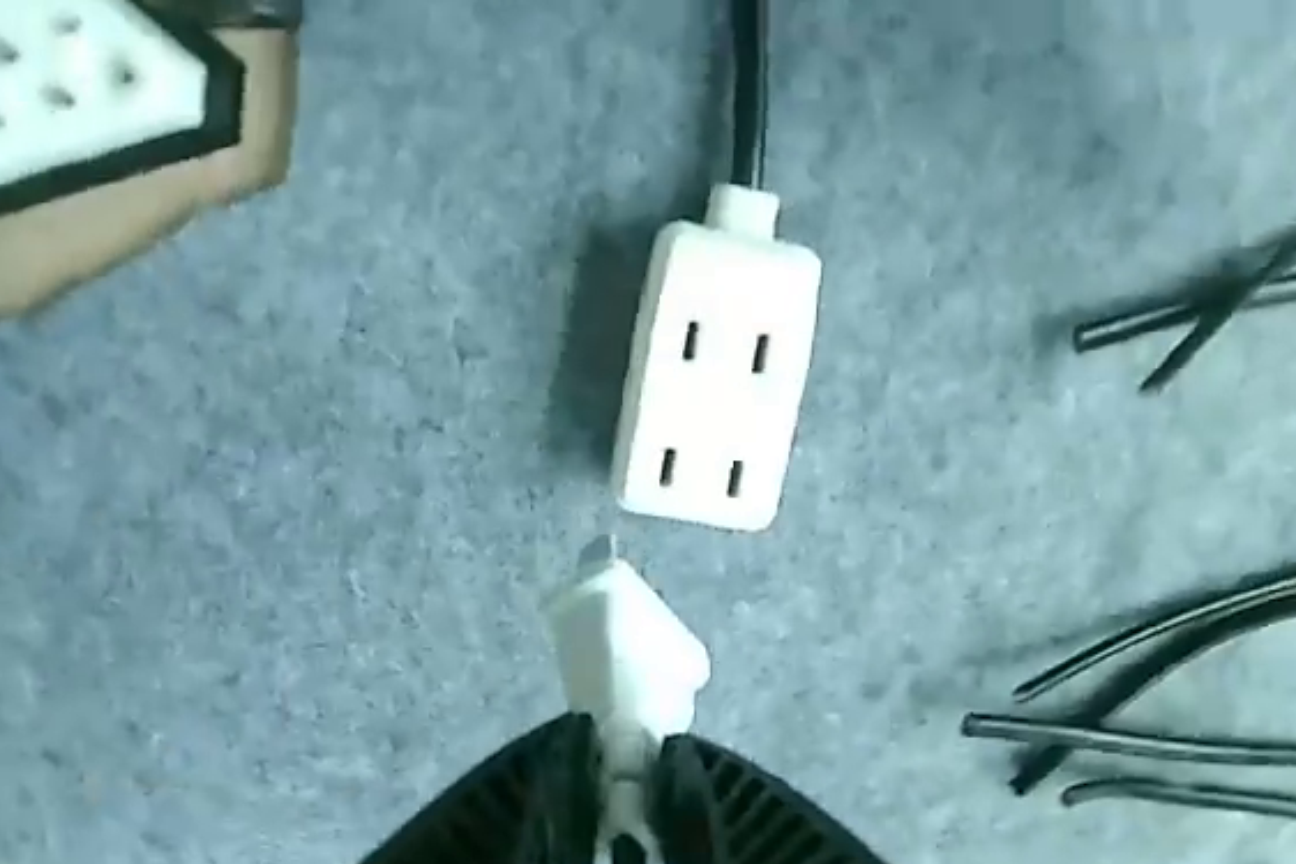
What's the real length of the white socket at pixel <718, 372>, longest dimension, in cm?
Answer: 6cm
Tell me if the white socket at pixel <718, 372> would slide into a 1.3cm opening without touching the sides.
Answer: Nope
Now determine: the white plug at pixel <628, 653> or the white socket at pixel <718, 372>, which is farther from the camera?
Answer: The white socket
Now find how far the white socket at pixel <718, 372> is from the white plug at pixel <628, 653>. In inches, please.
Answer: 2in
